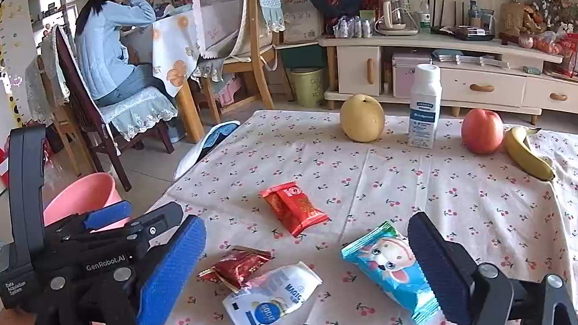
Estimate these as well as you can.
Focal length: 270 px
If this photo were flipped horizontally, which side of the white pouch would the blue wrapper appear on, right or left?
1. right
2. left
2
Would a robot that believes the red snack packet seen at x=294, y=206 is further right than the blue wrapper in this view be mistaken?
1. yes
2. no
1
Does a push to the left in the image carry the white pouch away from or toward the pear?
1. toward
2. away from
2
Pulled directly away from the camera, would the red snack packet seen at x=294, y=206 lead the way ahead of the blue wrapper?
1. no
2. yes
2
